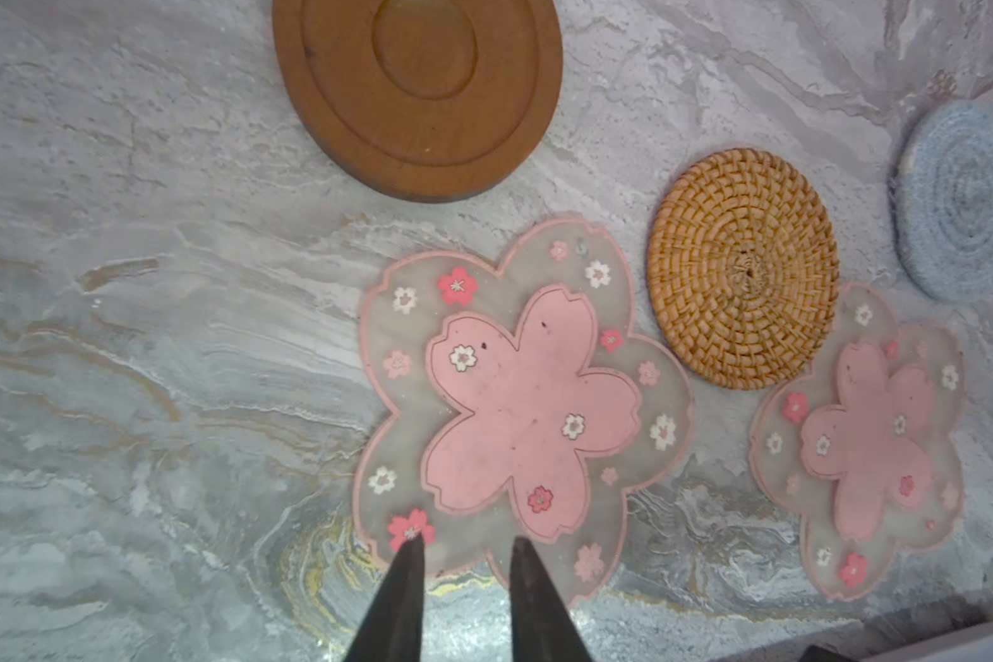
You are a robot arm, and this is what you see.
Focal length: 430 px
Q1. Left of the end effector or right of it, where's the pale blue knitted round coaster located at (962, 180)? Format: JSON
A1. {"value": "right"}

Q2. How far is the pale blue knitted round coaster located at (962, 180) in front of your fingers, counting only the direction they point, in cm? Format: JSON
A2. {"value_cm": 18.6}

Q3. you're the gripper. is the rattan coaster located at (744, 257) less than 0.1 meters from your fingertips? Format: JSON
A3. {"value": false}

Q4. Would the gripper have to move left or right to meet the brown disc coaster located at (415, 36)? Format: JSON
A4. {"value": "left"}

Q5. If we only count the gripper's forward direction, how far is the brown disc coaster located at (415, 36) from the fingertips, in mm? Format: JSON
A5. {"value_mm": 130}

